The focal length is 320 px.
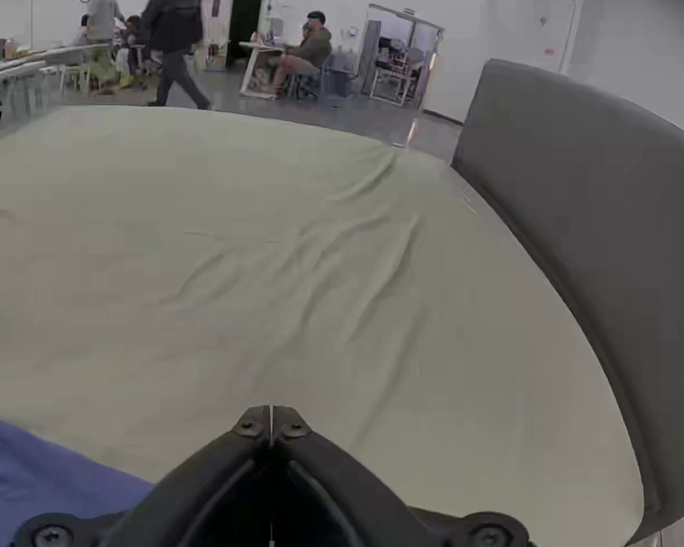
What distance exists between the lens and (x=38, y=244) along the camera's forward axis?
346 mm

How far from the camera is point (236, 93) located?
3877 millimetres

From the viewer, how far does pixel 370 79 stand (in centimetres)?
613.5

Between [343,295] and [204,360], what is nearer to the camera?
[204,360]

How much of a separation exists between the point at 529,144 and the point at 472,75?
7.233 meters

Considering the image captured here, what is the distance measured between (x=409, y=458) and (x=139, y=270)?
425 millimetres

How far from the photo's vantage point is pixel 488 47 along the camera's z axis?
5.724 m

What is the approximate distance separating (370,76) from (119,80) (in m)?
5.010

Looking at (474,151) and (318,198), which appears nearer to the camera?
(318,198)

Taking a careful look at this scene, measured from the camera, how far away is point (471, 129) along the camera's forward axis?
1187mm

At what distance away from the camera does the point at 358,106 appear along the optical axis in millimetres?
5132

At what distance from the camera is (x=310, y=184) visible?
2.430ft

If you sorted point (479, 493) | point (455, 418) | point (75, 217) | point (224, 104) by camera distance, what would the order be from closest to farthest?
point (479, 493) → point (455, 418) → point (75, 217) → point (224, 104)

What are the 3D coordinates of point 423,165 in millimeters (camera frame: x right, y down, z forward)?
(324, -405, 1159)

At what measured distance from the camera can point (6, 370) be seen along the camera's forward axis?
0.200m

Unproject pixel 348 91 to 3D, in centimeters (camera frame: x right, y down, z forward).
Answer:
(26.1, -340.4, 538.1)

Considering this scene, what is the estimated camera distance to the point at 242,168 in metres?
0.718

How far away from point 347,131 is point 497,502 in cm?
369.9

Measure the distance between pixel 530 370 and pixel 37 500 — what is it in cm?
66.0

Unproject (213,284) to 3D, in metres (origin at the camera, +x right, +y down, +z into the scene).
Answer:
(-0.176, 0.015, 0.410)

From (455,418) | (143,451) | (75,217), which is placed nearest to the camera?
(143,451)

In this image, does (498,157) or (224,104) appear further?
(224,104)

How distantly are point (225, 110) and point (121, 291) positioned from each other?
339.2 cm
